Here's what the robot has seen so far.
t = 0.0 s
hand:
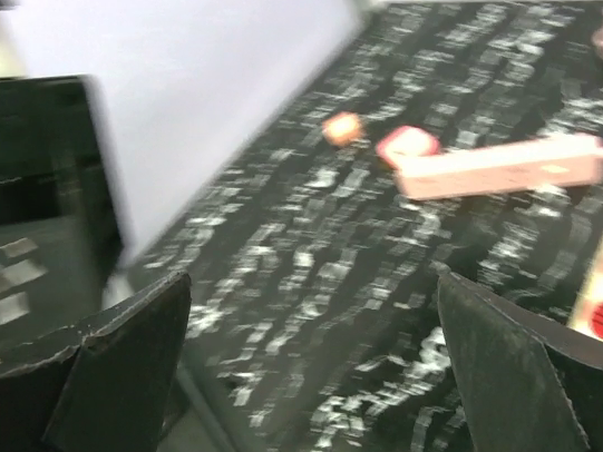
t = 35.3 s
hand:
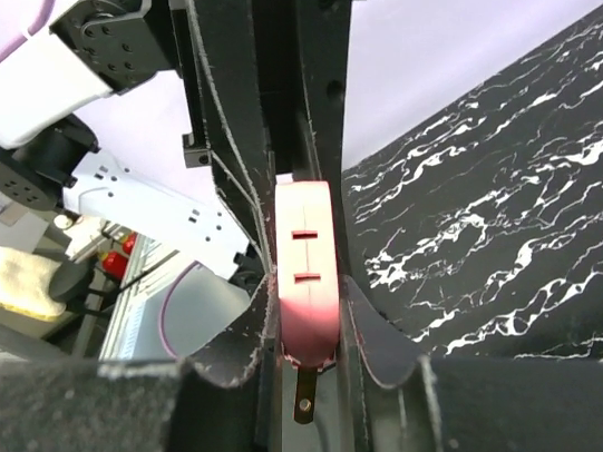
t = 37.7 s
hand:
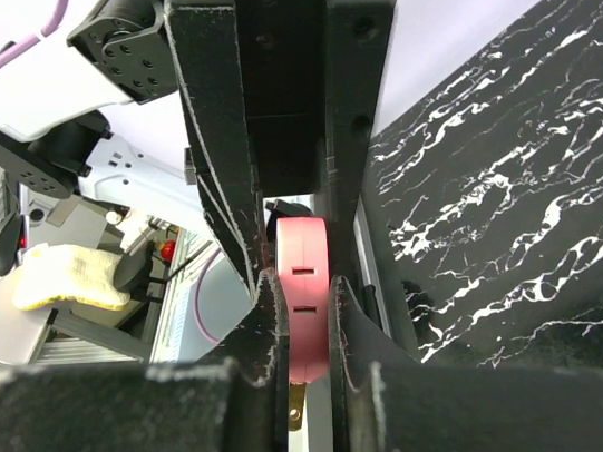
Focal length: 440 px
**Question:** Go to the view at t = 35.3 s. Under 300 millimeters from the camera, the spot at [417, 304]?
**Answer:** no

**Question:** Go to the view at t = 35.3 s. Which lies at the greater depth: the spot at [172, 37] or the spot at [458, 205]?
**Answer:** the spot at [458, 205]

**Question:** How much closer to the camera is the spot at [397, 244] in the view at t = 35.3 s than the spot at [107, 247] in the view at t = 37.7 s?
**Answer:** 2141 millimeters

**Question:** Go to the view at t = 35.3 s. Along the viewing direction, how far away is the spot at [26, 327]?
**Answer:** 2446 millimeters

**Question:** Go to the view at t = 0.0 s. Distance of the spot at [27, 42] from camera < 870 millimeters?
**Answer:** yes

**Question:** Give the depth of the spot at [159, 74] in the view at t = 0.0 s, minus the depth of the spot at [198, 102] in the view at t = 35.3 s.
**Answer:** 556 millimeters

